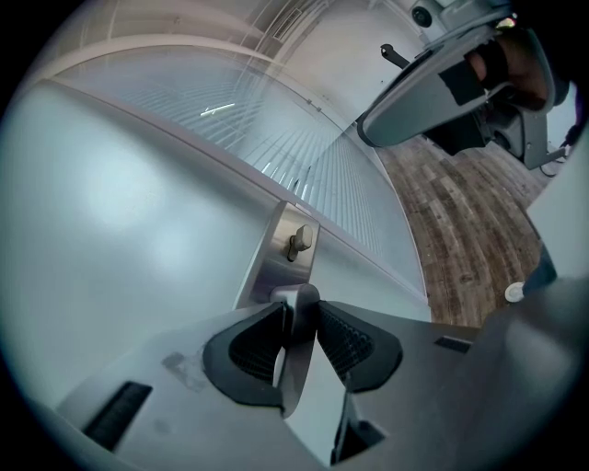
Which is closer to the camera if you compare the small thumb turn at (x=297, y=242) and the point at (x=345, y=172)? the small thumb turn at (x=297, y=242)
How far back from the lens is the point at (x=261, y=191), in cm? 22.0 cm
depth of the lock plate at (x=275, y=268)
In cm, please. 13.0 cm
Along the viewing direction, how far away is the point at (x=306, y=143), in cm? 45.8 cm
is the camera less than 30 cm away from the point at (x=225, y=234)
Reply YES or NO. YES
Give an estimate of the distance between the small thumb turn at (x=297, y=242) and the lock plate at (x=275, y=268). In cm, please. 3.3 cm
